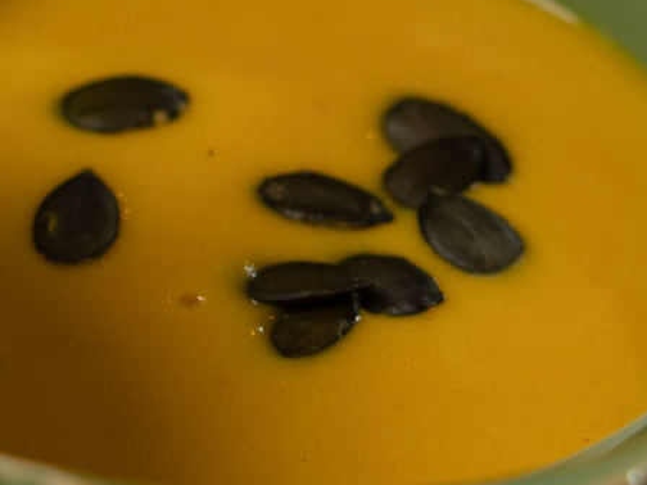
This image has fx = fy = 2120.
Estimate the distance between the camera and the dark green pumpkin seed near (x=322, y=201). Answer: 20.7 centimetres
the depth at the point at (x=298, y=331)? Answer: 19.2 centimetres
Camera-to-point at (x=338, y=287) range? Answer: 19.4 centimetres
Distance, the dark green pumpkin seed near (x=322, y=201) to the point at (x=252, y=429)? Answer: 2.9 centimetres
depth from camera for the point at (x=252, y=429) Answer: 18.5 centimetres
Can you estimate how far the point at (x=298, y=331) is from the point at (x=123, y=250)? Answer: 2.0 centimetres
